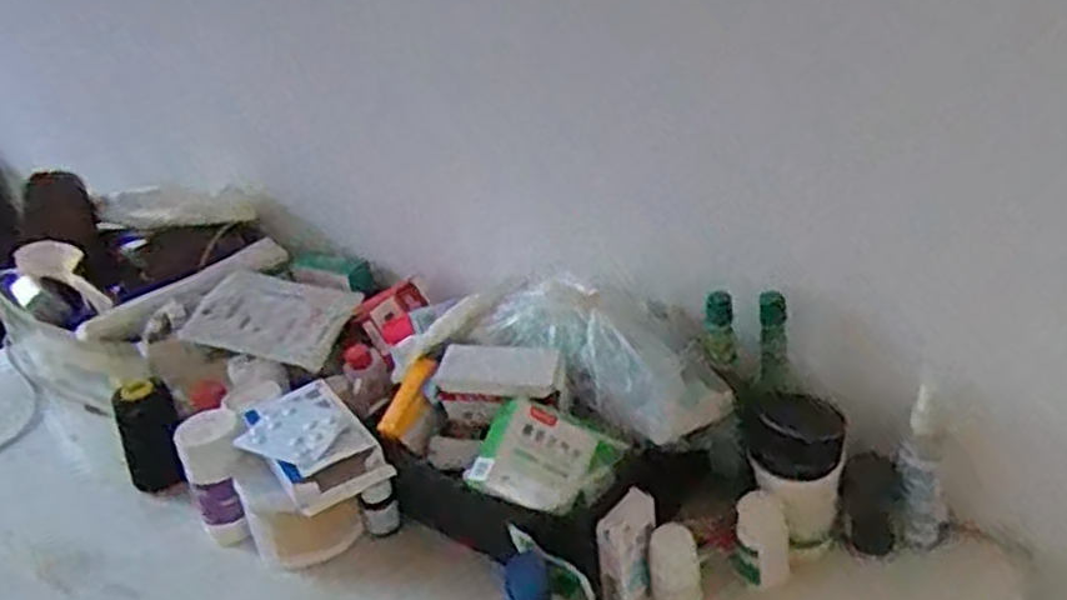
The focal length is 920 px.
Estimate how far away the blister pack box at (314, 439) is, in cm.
76.9
